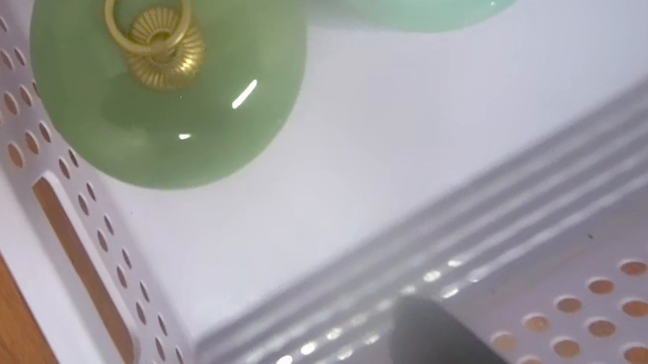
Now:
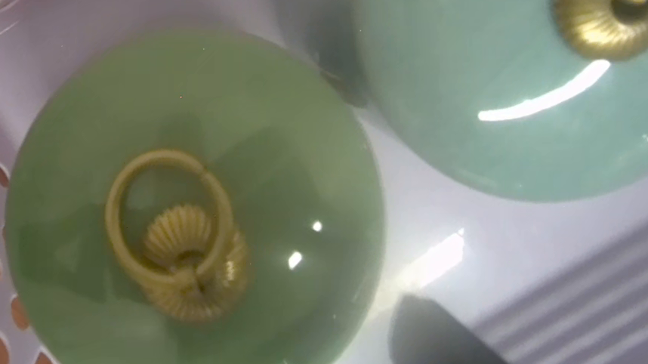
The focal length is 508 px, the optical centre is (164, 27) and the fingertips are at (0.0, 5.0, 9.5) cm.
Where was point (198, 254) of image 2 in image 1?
[166, 34]
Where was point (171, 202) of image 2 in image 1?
[152, 4]
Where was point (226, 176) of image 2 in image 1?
out of view
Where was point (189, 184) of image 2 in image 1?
out of view
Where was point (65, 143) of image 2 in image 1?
out of view
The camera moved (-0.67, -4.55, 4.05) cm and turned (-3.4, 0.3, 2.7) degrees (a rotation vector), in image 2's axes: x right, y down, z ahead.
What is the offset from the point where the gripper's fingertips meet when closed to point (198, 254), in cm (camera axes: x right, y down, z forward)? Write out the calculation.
Same point in image 1: (166, 34)
Lens distortion: small
Without the rotation = (166, 34) rotated by (3.4, -0.3, -2.7) degrees = (163, 4)
Shift in y = 4 - 254 = -250 px
Pixels from centre = 4 - 27 = -23 px
Depth = (focal length × move down - pixels from centre × move ahead) / shift = (508 × (-4.55) - (-23) × 4.05) / (-250) = (-2311.4 - (-93.15)) / (-250) = -2218.25 / (-250) = 8.9 cm
Right of the camera ≈ 0.6 cm
Down from the camera ≈ 3.7 cm
From the fingertips = (right, down, depth) - fingertips = (0.6, 3.7, 8.9) - (0.0, 5.0, 9.5) = (0.6, -1.3, -0.6) cm
If I closed now, would that point be between the fingertips? maybe
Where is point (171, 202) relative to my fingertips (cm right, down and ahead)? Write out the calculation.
Same point in image 1: (152, 4)
Lens distortion: small
Without the rotation = (152, 4) rotated by (3.4, -0.3, -2.7) degrees = (147, -26)
Shift in y = -26 - 202 = -228 px
Pixels from centre = -26 - 27 = -53 px
Depth = (focal length × move down - pixels from centre × move ahead) / shift = (508 × (-4.55) - (-53) × 4.05) / (-228) = (-2311.4 - (-214.65)) / (-228) = -2096.75 / (-228) = 9.2 cm
Right of the camera ≈ 0.1 cm
Down from the camera ≈ 3.0 cm
From the fingertips = (right, down, depth) - fingertips = (0.1, 3.0, 9.2) - (0.0, 5.0, 9.5) = (0.1, -2.0, -0.3) cm
If I closed now, would that point be between the fingertips? no
